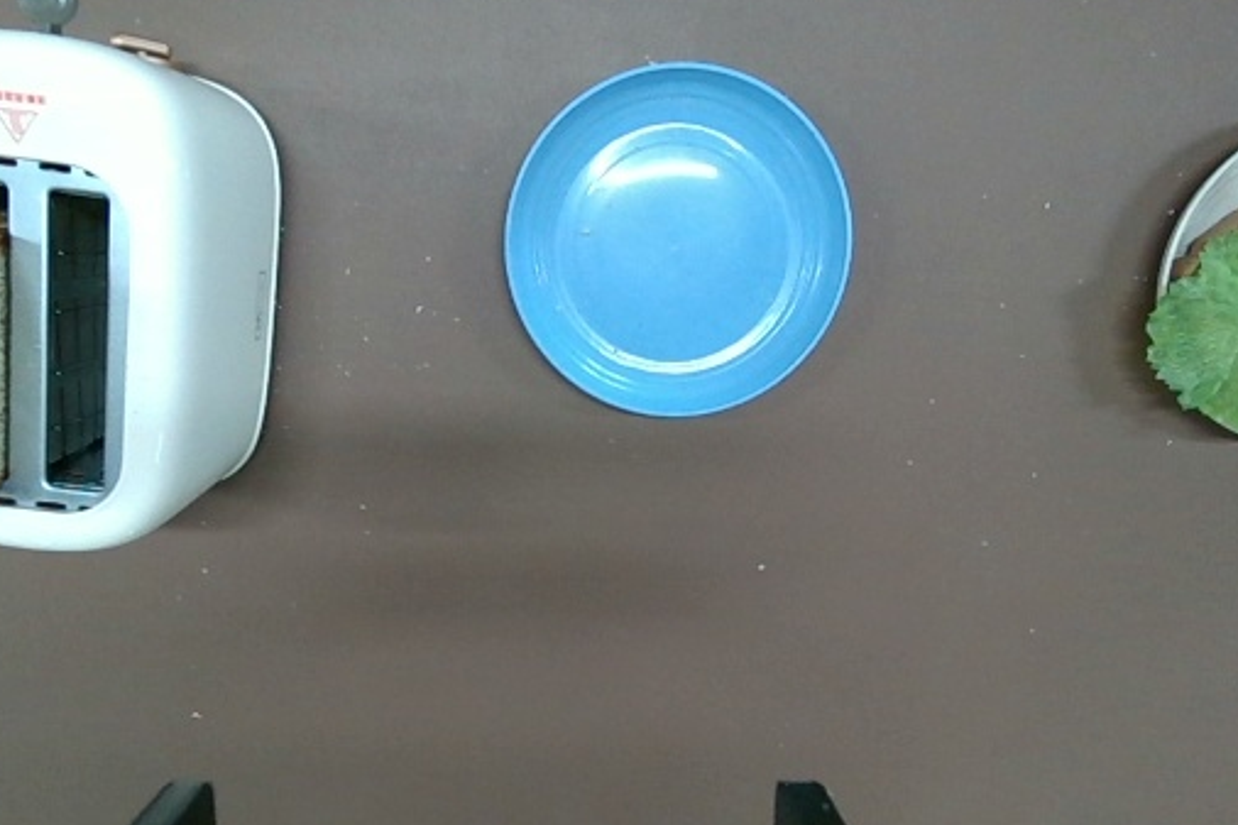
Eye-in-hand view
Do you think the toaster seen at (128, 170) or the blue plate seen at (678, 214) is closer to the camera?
The toaster
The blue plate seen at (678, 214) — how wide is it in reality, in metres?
0.196 m
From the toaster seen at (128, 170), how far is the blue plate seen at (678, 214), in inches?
11.7 in
